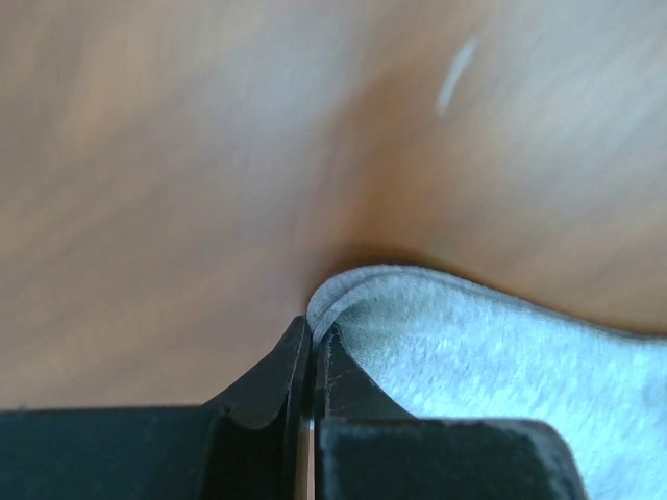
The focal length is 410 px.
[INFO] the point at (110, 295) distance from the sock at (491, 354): 6.0 in
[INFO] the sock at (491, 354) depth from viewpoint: 5.8 in
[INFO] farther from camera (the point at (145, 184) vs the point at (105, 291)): The point at (105, 291)
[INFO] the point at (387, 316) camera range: 5.6 in
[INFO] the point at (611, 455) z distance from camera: 6.4 in
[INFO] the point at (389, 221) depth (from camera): 5.1 in
